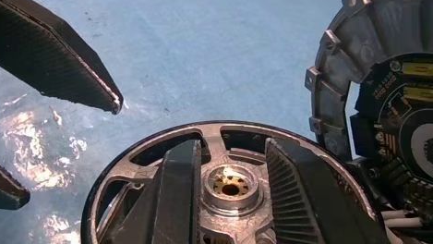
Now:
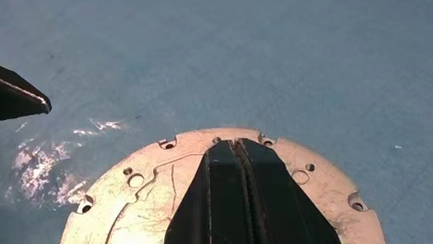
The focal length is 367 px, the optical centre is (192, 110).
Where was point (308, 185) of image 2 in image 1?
hidden
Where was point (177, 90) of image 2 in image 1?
[208, 93]
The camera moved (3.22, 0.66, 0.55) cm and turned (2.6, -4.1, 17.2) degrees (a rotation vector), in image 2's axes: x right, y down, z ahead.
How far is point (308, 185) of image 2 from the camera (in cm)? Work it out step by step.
Match in image 1: hidden, so can't triangulate
Estimated depth ≈ 10.8 cm
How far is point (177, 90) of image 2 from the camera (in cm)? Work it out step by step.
Match in image 1: (208, 93)
Lens distortion: small
Without the rotation = (208, 93) rotated by (-2.6, 4.1, -17.2) degrees = (231, 101)
Parallax in x = 231 - 177 = 54 px
Pixels from centre = 231 - 192 = 39 px
Depth = (focal length · move right - pixels from centre · move ahead) / parallax = (367 · 3.22 - 39 · 0.55) / 54 = (1181.74 - 21.45) / 54 = 1160.29 / 54 = 21.5 cm
